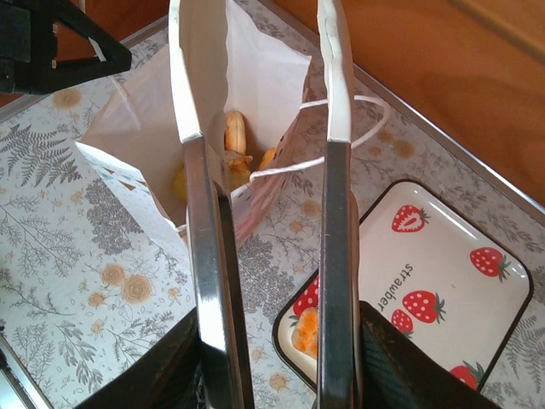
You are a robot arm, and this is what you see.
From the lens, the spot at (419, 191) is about 55.5 cm away.
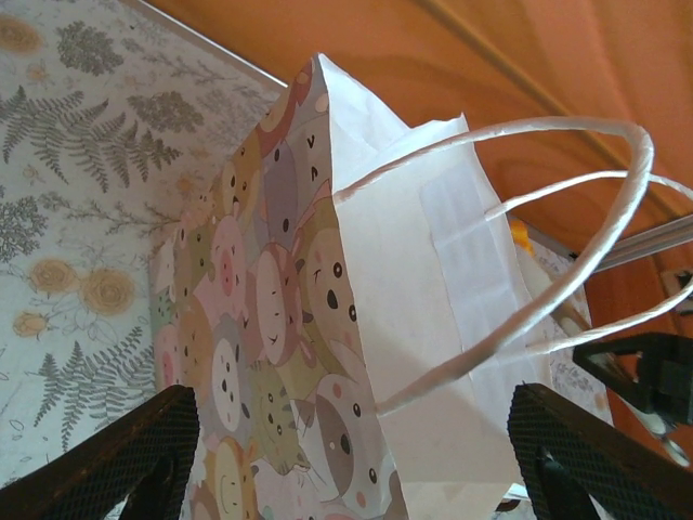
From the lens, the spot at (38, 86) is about 37.1 cm away.
